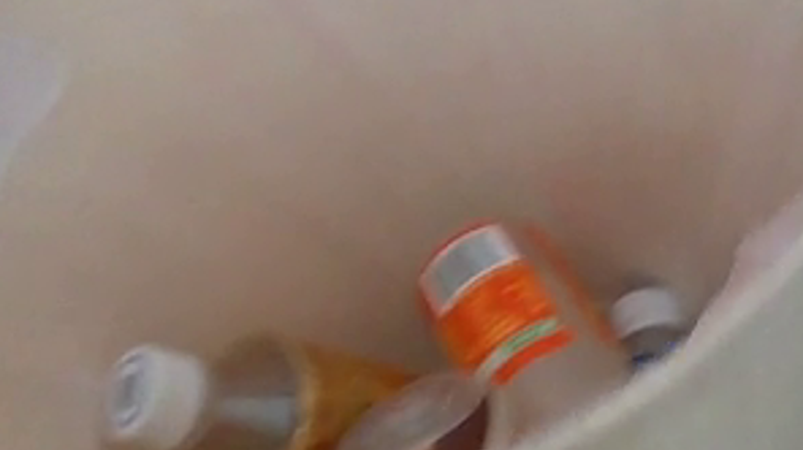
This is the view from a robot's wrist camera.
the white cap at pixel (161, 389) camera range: 32.5cm
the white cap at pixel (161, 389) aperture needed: 2.9cm
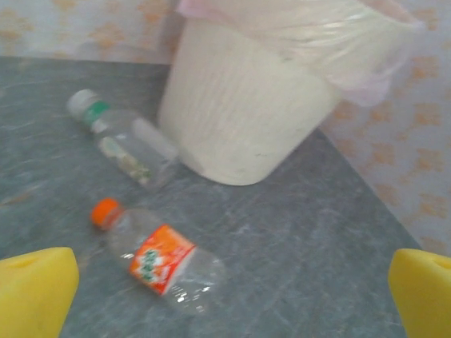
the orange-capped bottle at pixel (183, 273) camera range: 30.0cm
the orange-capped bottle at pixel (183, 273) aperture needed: 5.7cm
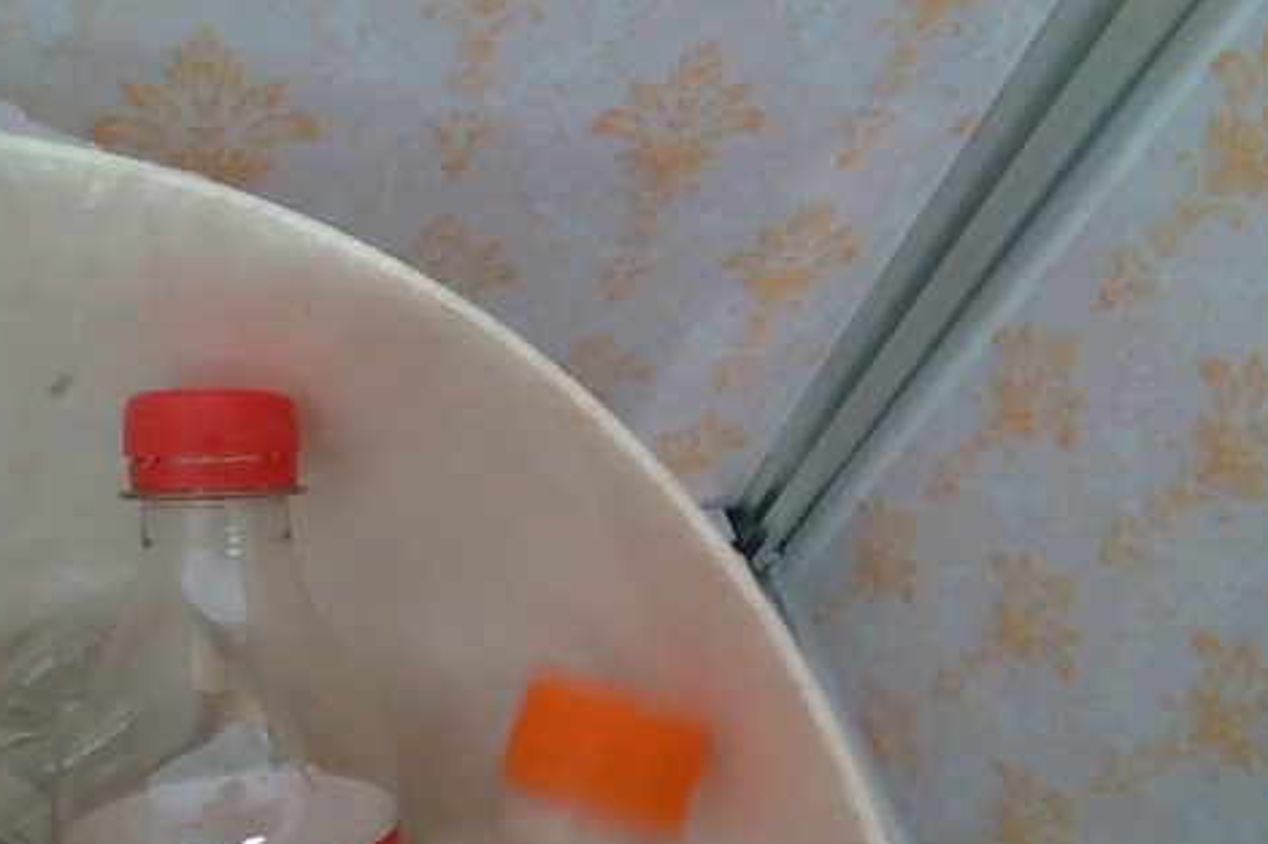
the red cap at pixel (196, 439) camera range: 17.9cm
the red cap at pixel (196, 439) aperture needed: 1.8cm
